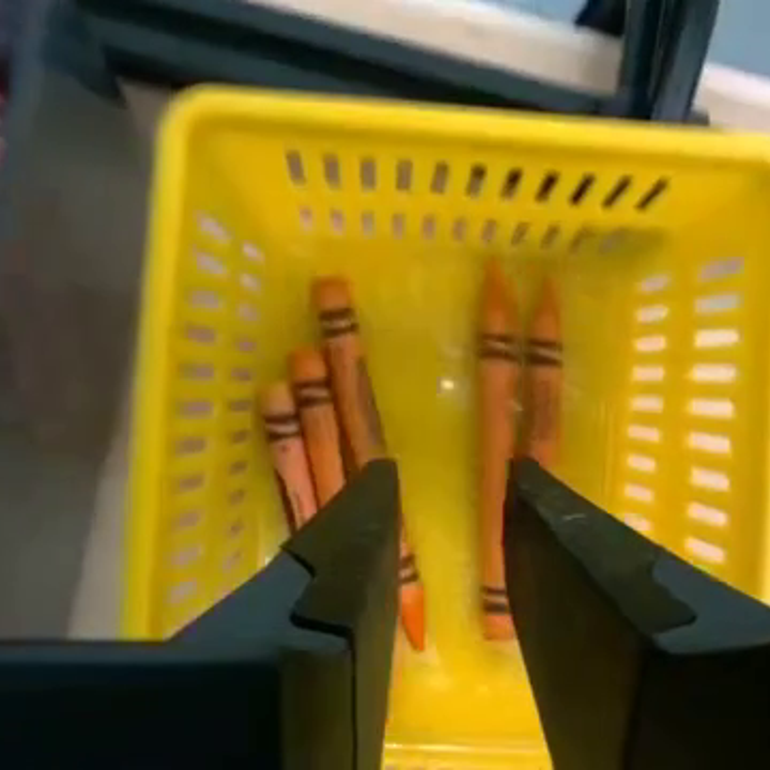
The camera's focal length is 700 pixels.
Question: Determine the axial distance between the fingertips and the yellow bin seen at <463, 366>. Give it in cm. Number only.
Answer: 6.7

